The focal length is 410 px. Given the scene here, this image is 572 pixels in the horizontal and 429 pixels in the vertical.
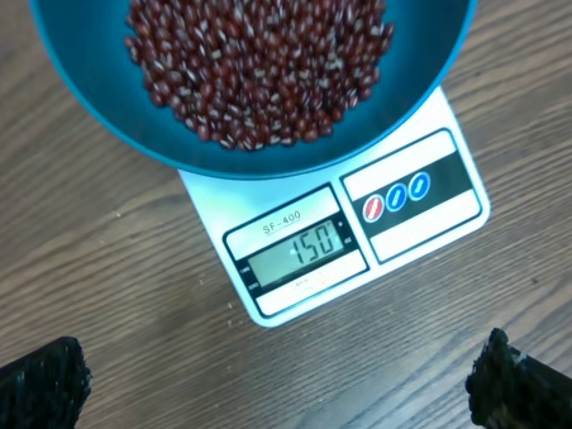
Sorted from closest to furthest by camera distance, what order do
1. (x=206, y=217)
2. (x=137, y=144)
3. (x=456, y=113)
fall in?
(x=137, y=144), (x=206, y=217), (x=456, y=113)

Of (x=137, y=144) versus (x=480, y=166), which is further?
(x=480, y=166)

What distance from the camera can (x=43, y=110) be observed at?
254 mm

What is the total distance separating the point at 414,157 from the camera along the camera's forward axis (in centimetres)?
23.2

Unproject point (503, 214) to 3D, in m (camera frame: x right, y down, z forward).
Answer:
(0.134, 0.000, 0.252)

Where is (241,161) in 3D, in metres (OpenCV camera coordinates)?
(-0.021, -0.025, 0.195)

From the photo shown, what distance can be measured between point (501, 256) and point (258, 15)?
0.648ft

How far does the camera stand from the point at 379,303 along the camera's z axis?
252 millimetres

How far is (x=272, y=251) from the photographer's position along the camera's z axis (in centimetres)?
23.5

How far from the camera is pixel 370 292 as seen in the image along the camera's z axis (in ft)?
0.827

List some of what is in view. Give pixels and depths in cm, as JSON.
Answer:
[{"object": "blue bowl", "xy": [84, 63], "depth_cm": 16.8}, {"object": "white scale", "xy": [413, 209], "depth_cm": 23.5}]

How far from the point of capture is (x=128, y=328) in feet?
0.828

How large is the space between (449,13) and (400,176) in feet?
0.302

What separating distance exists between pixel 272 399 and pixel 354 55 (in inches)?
8.00

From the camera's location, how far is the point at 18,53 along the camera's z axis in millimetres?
255

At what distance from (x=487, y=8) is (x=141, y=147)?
0.756ft

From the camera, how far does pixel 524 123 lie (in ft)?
0.829
